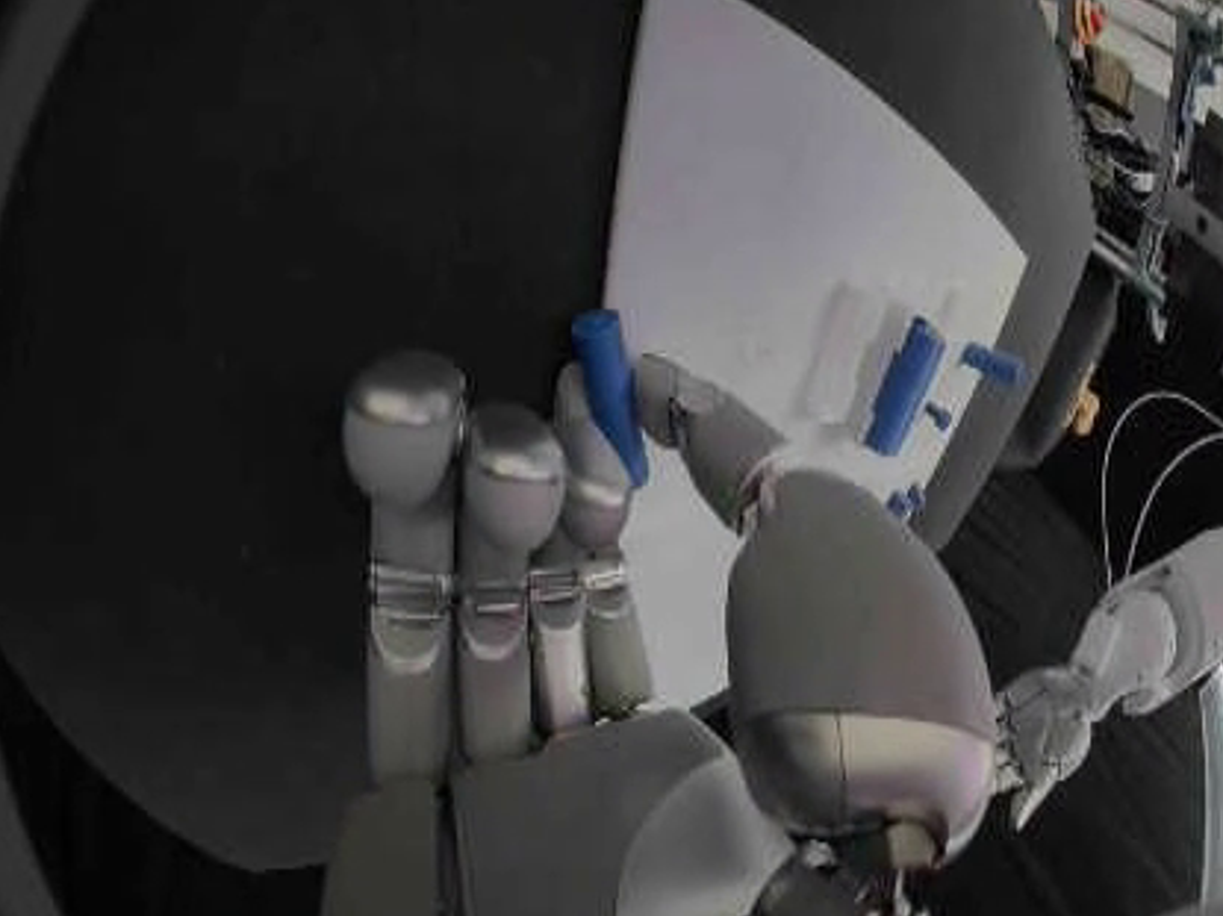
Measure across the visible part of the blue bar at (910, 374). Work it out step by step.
True size ≈ 5.9 cm
Edge pixels: (876, 452), (931, 328)
Size in pixels = √((931 - 876)² + (452 - 328)²) = 136 px
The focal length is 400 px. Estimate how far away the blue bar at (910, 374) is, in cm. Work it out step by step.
Depth = focal length × true size / size in pixels = 400 × 5.9 / 136 = 17.4 cm
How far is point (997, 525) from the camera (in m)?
1.551
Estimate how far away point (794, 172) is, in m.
0.117
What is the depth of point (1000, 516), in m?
1.607
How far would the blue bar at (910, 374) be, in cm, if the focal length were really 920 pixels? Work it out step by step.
Depth = focal length × true size / size in pixels = 920 × 5.9 / 136 = 39.9 cm
